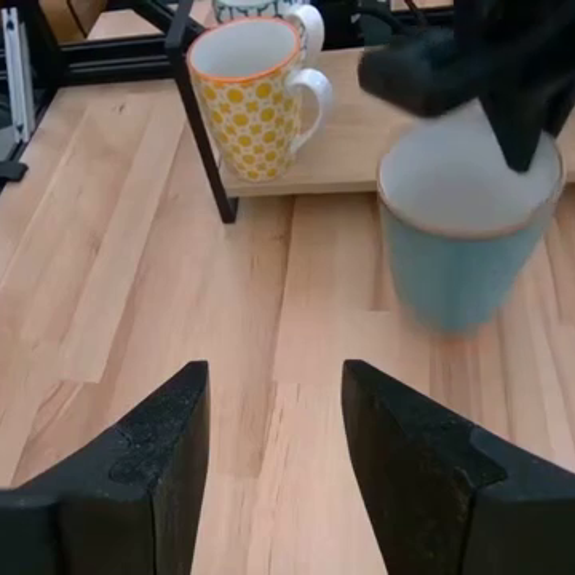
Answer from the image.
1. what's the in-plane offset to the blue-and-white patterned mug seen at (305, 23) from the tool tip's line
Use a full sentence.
To aim the arm at the blue-and-white patterned mug seen at (305, 23), jog it 4.7 cm right and 11.0 cm up.
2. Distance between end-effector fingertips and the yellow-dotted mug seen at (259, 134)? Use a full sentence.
The yellow-dotted mug seen at (259, 134) is located 32.2 cm from the end effector's fingertips.
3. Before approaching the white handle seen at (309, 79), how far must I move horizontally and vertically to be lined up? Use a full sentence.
Along its own axes, the gripper should go toward the white handle seen at (309, 79) by 4.3 cm right and 6.6 cm up.
